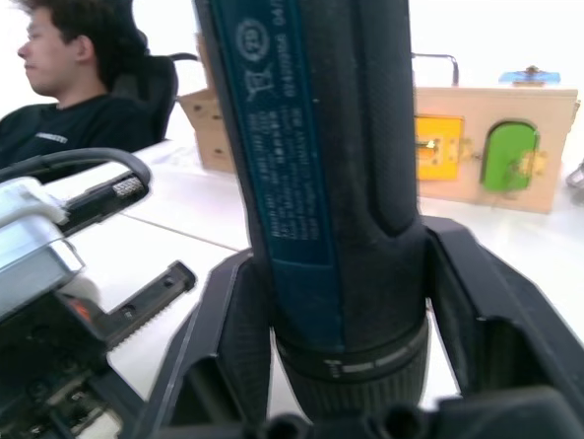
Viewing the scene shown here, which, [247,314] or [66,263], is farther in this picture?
[66,263]

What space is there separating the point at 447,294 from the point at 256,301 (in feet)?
0.128

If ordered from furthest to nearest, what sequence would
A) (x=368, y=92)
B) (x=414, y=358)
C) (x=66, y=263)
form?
(x=66, y=263)
(x=414, y=358)
(x=368, y=92)

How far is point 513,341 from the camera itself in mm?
59

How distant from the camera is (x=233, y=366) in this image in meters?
0.066

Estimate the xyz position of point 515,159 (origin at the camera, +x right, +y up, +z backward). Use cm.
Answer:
(23.1, 6.2, -39.0)

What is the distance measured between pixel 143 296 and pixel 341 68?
146mm

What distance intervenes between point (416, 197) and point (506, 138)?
0.374m

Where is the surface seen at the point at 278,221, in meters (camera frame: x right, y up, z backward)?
(-0.002, 0.000, -0.072)

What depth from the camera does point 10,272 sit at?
110mm

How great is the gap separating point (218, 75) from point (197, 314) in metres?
0.043

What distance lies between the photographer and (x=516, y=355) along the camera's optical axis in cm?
5.9

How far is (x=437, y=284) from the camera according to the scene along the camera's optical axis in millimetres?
76

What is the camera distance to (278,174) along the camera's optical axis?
0.222 feet

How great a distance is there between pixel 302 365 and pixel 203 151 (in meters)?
0.547

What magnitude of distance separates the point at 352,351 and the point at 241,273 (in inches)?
1.11

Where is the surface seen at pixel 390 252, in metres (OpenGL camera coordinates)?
(0.018, -0.006, -0.071)

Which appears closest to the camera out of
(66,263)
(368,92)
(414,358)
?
(368,92)

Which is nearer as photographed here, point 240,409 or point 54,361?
point 240,409

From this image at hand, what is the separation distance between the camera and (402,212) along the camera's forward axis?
0.231 feet

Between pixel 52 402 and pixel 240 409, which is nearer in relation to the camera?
pixel 240 409

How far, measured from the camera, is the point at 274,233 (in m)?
0.073

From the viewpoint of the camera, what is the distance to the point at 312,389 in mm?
88
